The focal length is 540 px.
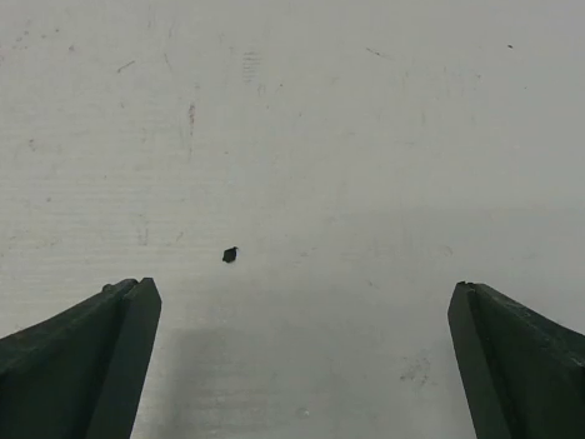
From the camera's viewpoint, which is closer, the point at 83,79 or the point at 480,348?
the point at 480,348

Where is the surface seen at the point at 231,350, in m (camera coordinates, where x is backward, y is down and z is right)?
(-0.182, 0.044, -0.020)

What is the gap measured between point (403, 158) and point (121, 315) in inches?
5.29

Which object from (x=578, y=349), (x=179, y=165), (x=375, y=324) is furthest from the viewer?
(x=179, y=165)

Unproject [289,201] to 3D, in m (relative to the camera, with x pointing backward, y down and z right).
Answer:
(-0.208, -0.007, -0.001)

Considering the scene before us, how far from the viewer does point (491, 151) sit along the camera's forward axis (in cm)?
22.3

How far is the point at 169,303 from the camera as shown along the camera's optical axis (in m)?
0.188

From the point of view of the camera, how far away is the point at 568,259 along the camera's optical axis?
0.202 meters

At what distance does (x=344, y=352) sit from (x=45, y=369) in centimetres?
11.1

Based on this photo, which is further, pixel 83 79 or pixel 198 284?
pixel 83 79

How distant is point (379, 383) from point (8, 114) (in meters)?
0.177

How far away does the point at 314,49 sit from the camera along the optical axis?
243 mm

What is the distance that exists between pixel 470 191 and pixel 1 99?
7.57 inches

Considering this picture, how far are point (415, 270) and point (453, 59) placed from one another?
0.351 ft

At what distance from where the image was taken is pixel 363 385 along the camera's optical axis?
0.584 feet

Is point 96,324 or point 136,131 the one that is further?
point 136,131

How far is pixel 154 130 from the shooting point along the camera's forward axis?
22.0cm

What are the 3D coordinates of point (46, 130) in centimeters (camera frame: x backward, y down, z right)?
(-21.8, -3.5, -9.7)

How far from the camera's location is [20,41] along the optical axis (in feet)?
0.779

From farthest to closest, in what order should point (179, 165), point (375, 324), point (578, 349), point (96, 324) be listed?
point (179, 165), point (375, 324), point (96, 324), point (578, 349)

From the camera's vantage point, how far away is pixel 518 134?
0.745ft

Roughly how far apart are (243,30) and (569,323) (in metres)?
0.182

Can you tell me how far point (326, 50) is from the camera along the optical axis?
9.58 inches
